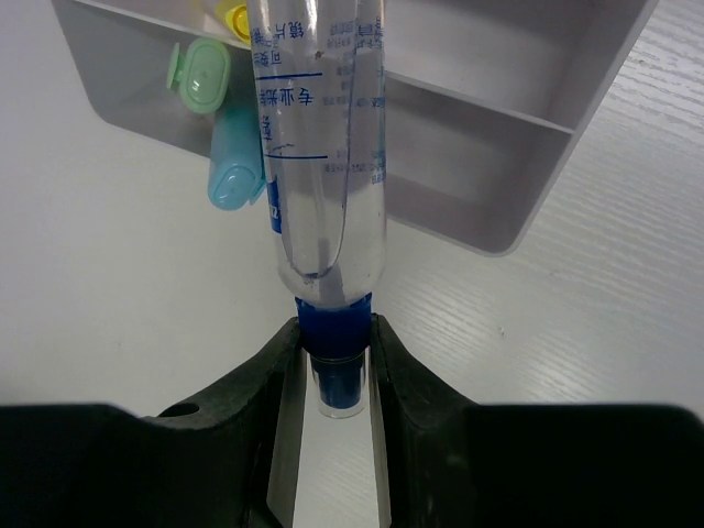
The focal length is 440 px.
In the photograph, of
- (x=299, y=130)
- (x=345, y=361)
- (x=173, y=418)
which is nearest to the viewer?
(x=173, y=418)

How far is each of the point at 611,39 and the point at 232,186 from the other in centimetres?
12.2

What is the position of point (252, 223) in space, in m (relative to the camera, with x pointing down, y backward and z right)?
(-0.026, -0.266, -0.062)

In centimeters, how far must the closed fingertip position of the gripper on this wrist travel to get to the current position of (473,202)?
10.2

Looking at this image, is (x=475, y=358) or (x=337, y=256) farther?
(x=475, y=358)

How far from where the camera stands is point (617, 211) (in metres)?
0.20

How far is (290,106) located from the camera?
0.10 metres

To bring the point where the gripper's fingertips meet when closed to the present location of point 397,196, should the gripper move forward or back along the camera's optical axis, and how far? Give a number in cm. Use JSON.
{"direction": "forward", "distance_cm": 5.2}

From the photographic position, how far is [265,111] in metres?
0.10

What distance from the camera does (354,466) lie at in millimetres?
305

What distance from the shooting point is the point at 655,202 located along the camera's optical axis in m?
0.19

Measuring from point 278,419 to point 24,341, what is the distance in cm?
41.9

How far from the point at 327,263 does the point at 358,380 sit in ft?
0.14

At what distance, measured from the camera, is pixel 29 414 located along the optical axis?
0.03m

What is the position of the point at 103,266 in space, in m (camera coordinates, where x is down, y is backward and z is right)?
(0.000, -0.323, -0.188)

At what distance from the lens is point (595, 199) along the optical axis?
0.650ft

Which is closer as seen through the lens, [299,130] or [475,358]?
[299,130]

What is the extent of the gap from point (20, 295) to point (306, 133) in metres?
0.39

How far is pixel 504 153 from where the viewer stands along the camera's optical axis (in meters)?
0.20

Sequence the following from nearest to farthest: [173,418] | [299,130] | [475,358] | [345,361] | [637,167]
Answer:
[173,418] → [299,130] → [345,361] → [637,167] → [475,358]

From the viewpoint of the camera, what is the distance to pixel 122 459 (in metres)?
0.04

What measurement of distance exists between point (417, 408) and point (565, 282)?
0.17 metres

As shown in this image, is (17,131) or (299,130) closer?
(299,130)

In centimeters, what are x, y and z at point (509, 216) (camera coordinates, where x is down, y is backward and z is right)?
(-1.9, -16.0, 5.7)

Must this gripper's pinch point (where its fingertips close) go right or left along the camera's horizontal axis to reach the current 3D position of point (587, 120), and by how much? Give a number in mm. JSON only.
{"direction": "right", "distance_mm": 65}

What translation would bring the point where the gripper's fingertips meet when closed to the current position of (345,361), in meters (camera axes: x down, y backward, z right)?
(0.009, 0.021, 0.003)

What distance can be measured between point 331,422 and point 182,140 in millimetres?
205
